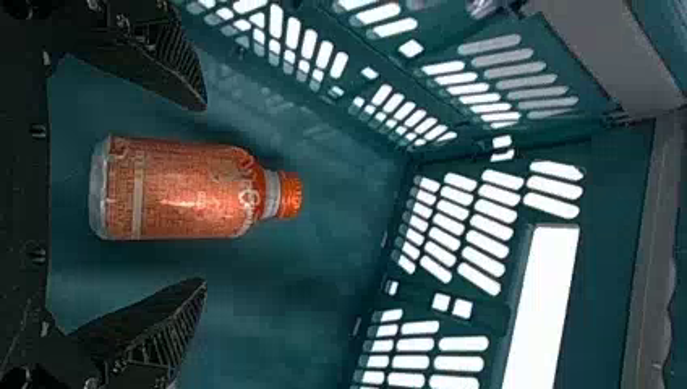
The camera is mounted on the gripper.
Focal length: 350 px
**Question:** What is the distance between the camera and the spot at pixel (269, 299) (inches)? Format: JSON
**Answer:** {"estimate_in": 12.4}

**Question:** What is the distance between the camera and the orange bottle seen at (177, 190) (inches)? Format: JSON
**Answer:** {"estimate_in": 8.3}

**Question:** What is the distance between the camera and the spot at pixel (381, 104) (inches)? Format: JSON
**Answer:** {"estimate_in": 11.8}

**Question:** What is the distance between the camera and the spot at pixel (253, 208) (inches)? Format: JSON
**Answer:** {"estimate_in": 9.3}

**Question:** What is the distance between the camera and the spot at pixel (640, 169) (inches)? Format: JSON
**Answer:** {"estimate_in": 7.9}

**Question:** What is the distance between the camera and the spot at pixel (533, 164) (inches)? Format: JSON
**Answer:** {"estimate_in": 10.5}

